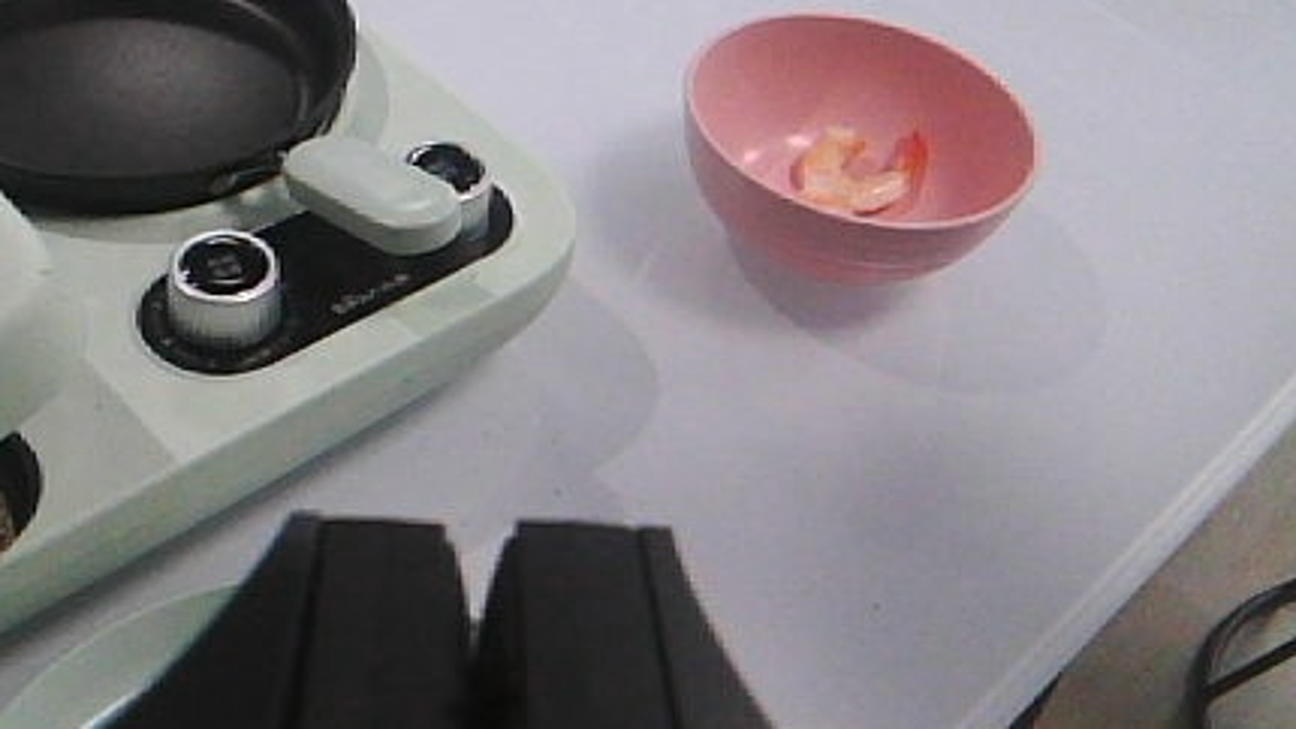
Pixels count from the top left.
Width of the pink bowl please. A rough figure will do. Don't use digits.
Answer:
Fourteen centimetres.
